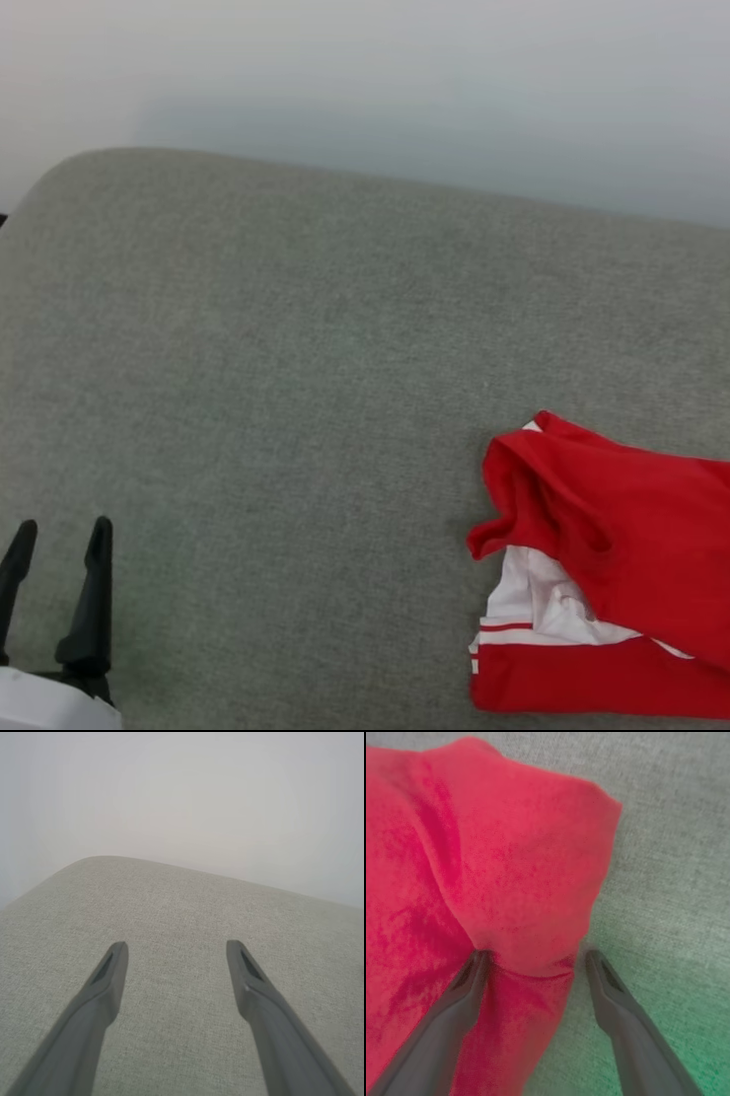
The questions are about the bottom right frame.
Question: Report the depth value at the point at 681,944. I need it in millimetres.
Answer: 100

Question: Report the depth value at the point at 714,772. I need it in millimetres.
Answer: 99

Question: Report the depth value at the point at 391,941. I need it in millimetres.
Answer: 118

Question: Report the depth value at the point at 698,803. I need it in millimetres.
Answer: 98

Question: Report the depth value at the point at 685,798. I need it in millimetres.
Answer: 100

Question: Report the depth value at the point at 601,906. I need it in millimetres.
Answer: 108

